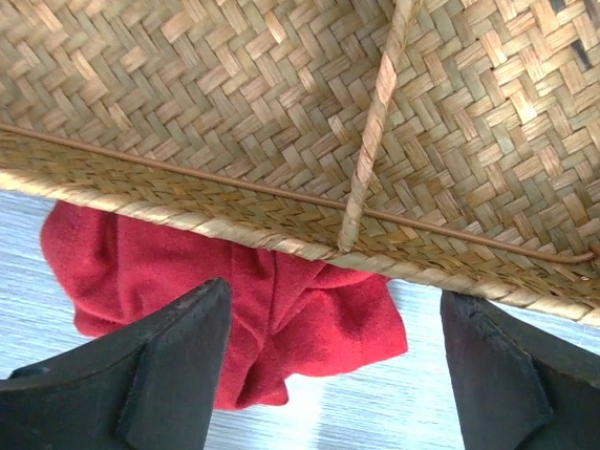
From where this photo was taken, how far away is the wicker tray at (485, 112)? I need it in inches. Answer in JSON. Answer: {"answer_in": 6.3}
How far from the camera would you say the red cloth at (243, 301) is? I need it in inches. Answer in JSON. Answer: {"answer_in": 6.9}
How far off is point (121, 168) from whoever took this picture? I need it in inches. Answer in JSON. Answer: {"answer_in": 6.8}
I need the depth offset of point (271, 22) relative to point (544, 348), please. I need it in inches. Answer in JSON. Answer: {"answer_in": 3.4}
